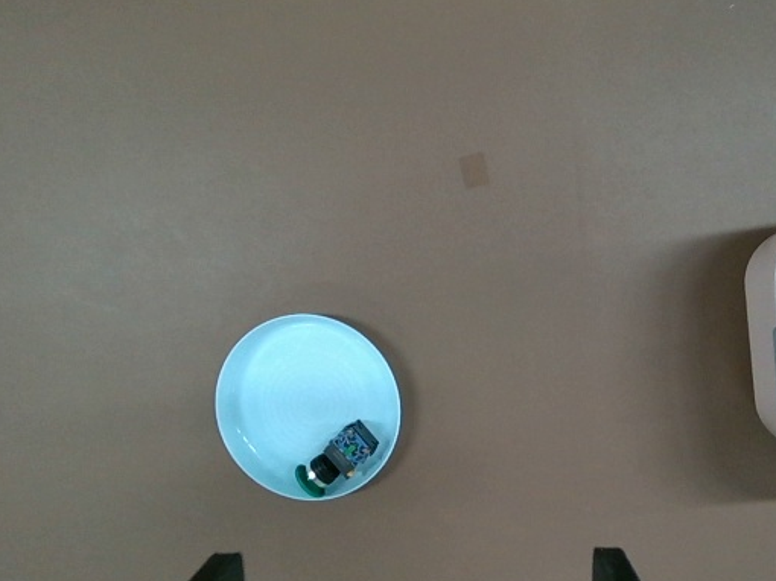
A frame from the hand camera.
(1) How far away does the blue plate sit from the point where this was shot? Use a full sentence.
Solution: Looking through the camera, the blue plate is about 59.1 cm away.
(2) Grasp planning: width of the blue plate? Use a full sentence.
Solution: Measured across, the blue plate comes to 18.8 cm.
